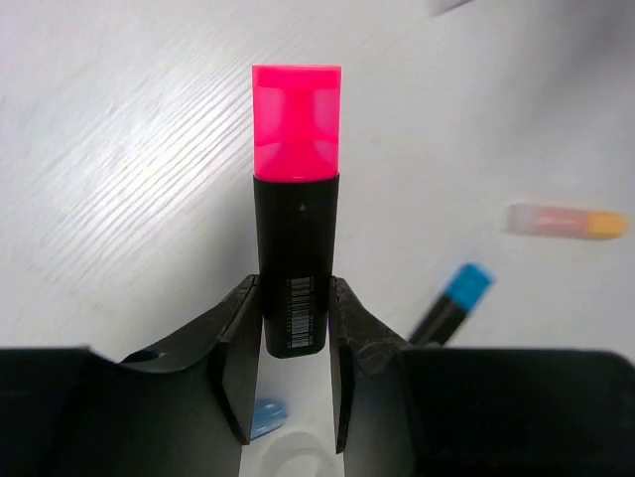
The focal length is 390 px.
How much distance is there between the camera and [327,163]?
118 mm

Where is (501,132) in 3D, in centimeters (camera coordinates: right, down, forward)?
(15.2, -8.7, 30.6)

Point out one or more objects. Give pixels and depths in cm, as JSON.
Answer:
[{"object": "pink marker", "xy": [296, 169], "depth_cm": 11.4}]

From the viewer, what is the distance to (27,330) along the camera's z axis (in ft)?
0.728

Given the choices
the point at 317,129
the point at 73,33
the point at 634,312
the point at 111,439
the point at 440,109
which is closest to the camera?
the point at 111,439

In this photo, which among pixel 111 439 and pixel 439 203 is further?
pixel 439 203

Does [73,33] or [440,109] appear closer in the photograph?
[73,33]

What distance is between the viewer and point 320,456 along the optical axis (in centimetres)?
28.2

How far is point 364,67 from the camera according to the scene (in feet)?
0.879

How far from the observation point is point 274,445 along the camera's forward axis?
27.1 centimetres

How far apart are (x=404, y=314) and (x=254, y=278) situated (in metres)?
0.184

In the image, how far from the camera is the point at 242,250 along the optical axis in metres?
0.255

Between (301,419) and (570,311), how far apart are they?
0.844 feet

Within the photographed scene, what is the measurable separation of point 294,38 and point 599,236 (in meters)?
0.300

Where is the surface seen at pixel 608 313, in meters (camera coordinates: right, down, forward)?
(0.279, 0.067, 0.360)

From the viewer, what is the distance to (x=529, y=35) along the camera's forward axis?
30.6 cm

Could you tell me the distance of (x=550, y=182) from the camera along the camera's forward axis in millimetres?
325

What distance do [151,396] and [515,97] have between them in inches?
13.57
